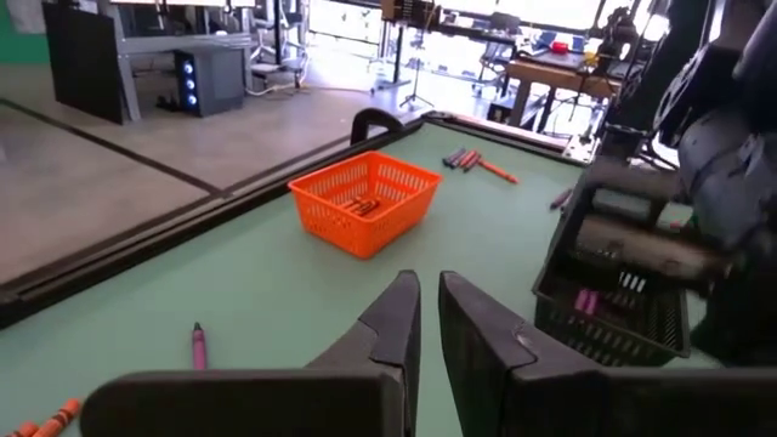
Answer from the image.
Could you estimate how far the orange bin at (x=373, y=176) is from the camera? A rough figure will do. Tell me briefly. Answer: In this image, the depth of the orange bin at (x=373, y=176) is roughly 21in.
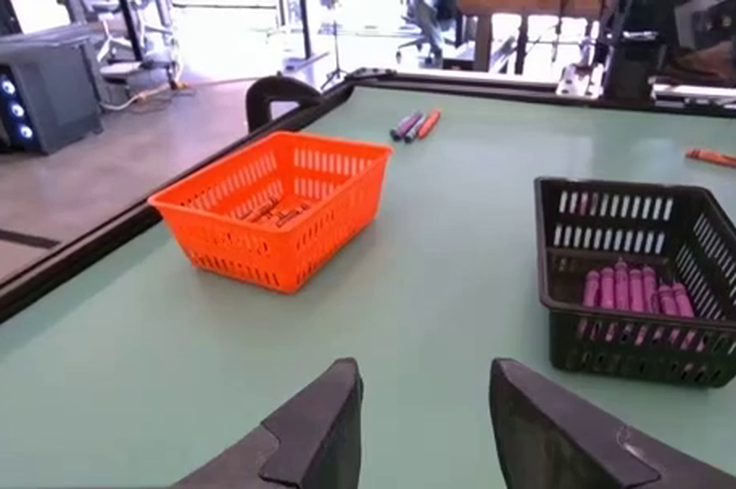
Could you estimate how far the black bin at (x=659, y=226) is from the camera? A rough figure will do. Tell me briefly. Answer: In this image, the depth of the black bin at (x=659, y=226) is roughly 15in.
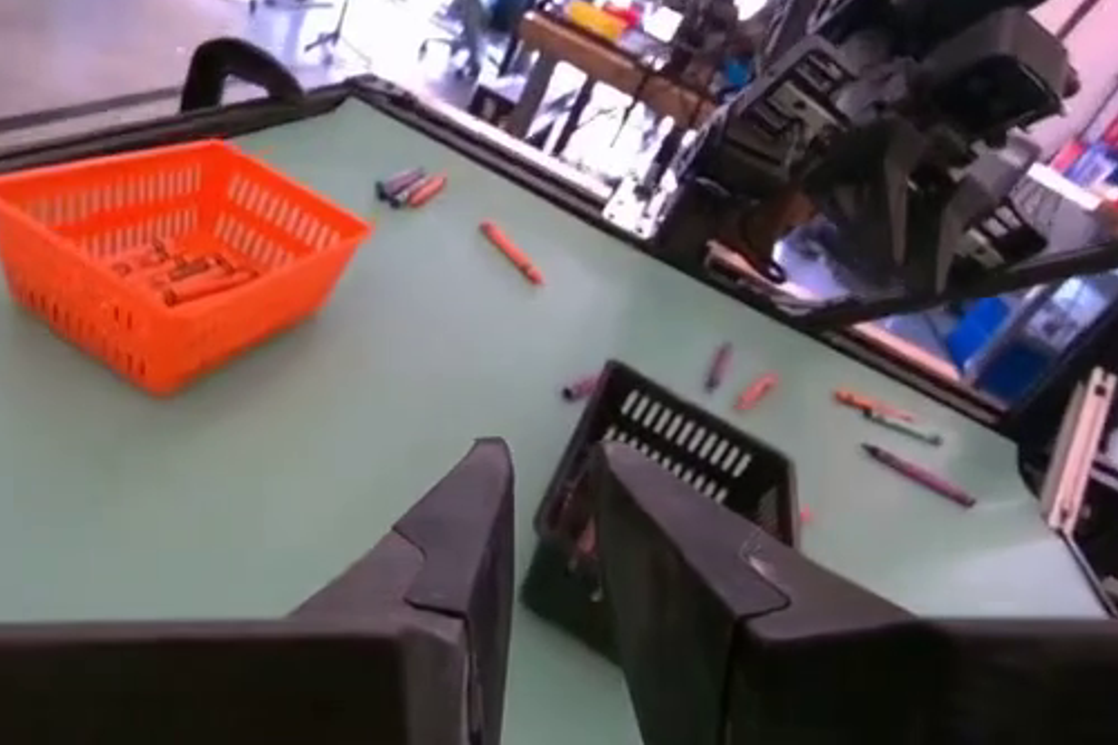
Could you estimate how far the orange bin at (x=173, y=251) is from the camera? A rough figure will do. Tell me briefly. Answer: In this image, the depth of the orange bin at (x=173, y=251) is roughly 16in.
